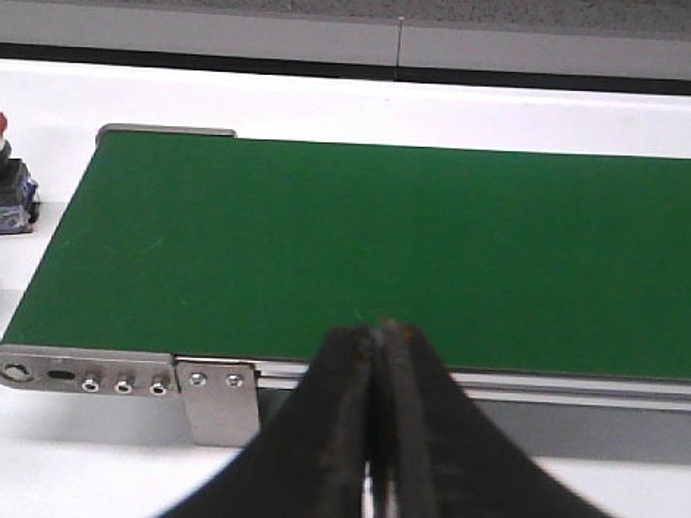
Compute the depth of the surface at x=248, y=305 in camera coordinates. It's 320 mm away.
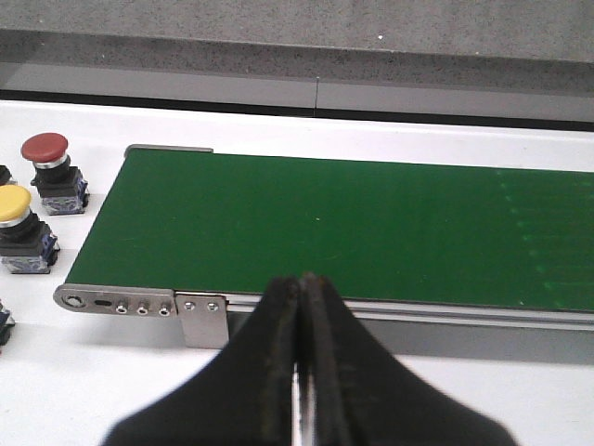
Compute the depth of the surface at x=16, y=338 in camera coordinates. It's 337 mm away.
